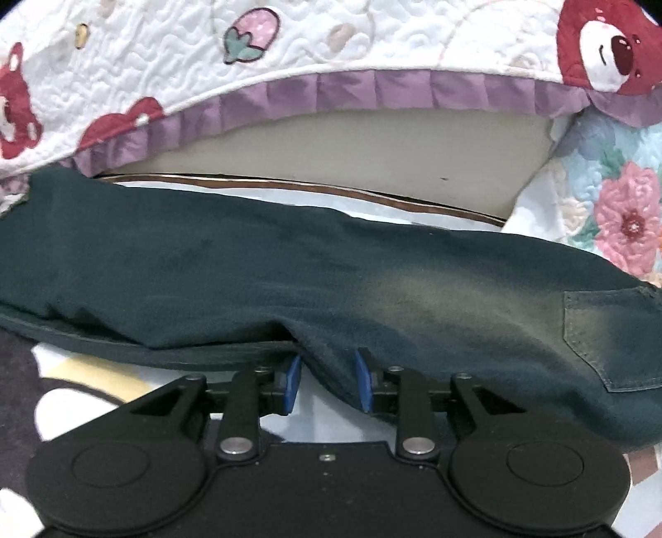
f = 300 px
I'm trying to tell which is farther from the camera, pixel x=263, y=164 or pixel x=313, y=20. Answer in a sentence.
That's pixel x=263, y=164.
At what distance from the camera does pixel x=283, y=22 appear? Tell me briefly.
About 0.239 meters.
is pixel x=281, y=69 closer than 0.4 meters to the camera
Yes
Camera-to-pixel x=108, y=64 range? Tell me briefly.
0.253 meters from the camera.
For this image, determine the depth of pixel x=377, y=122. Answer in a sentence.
Pixel x=377, y=122 sits about 0.321 meters away.
